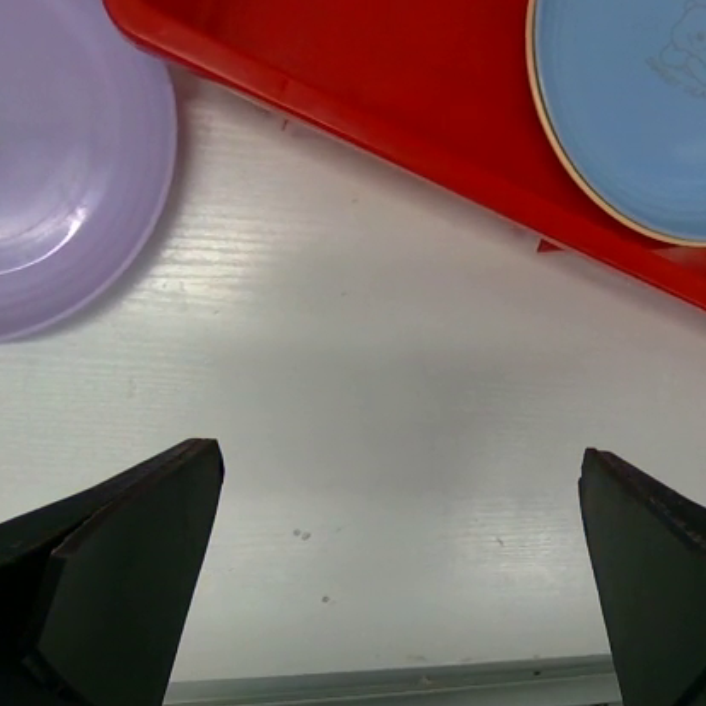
### Which direction and how far sideways to align the fingertips with the round purple plastic plate at pixel 26,123, in meters? Roughly is fine. Just the number. Use signs: + is right.
-0.18

### Question for the scene: gripper goes 0.4 m ahead in its facing direction — is the round purple plastic plate at pixel 26,123 still beyond it? Reply YES or NO.
NO

